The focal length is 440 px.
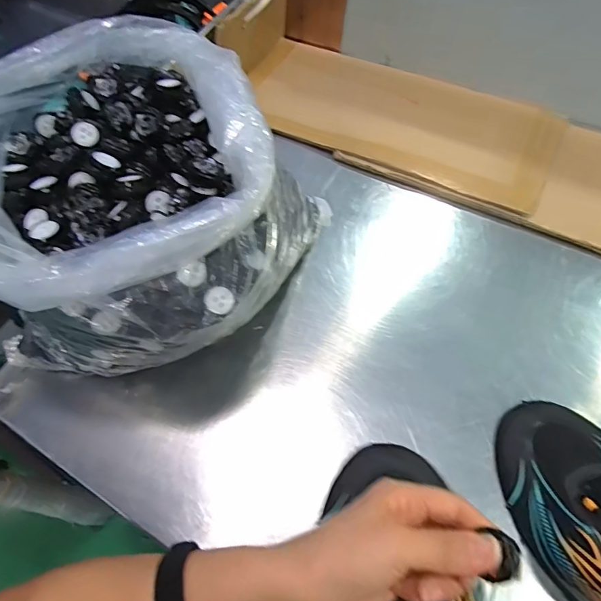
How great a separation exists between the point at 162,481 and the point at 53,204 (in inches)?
10.52

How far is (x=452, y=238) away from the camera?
1.807ft

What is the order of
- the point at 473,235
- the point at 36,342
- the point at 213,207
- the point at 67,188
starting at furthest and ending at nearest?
1. the point at 473,235
2. the point at 36,342
3. the point at 67,188
4. the point at 213,207

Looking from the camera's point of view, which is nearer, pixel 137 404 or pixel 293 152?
pixel 137 404

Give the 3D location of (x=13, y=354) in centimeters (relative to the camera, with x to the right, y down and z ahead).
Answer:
(-30.8, 5.7, 44.0)

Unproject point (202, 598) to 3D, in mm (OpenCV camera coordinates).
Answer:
(-62, 182, 273)

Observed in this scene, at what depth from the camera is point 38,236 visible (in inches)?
11.84

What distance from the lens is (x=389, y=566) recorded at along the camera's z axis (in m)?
0.257

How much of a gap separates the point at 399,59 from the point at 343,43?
3.66 inches

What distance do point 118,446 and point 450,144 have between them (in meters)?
0.559

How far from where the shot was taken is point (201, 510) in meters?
0.401

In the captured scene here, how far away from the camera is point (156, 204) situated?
323 millimetres

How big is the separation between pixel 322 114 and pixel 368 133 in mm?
71

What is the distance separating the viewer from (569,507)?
1.249ft

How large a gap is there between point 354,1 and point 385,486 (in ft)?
2.247

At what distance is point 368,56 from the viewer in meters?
0.723

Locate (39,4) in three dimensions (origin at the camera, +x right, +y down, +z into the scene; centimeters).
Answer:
(-60.2, -68.2, 92.4)

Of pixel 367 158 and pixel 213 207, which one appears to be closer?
pixel 213 207

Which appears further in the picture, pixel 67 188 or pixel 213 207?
pixel 67 188

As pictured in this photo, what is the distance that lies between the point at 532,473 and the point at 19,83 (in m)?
0.539

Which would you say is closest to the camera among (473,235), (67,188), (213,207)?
(213,207)

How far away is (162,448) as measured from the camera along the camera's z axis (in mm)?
422

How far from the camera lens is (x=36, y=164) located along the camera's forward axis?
1.115ft
